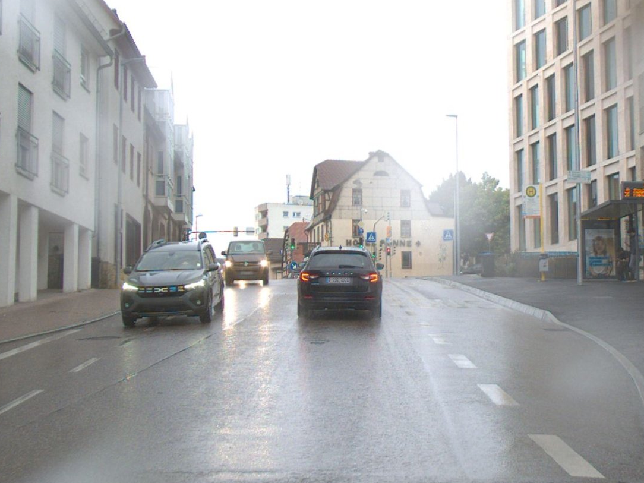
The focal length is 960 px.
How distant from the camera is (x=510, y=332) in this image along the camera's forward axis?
56.4ft

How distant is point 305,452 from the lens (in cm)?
717

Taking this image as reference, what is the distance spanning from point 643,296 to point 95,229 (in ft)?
59.2

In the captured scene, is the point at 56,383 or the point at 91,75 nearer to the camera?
the point at 56,383

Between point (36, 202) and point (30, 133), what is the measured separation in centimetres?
175

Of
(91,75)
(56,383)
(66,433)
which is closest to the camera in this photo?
(66,433)

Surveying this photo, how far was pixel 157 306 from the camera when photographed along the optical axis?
1980 cm

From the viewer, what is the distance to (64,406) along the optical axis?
9.70 metres

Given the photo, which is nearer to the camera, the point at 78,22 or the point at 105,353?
the point at 105,353

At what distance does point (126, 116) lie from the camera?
3890 cm

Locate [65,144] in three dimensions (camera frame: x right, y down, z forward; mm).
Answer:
(-7611, -2763, 29255)

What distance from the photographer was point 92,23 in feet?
99.4

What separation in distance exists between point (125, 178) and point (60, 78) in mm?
9769

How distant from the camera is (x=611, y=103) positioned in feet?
178

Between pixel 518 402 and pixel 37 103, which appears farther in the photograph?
pixel 37 103

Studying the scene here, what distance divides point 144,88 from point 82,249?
13.1 m

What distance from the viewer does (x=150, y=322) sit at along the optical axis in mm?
20373

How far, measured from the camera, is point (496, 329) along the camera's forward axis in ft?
57.8

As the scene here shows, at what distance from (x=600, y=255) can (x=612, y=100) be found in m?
20.8

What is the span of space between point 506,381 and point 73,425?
4.97 meters

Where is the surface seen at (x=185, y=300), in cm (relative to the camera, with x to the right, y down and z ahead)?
(-274, 113, 1962)

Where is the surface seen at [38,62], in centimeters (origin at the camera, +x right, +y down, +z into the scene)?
(-759, -460, 2650)

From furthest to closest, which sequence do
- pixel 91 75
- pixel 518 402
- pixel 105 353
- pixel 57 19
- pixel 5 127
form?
1. pixel 91 75
2. pixel 57 19
3. pixel 5 127
4. pixel 105 353
5. pixel 518 402
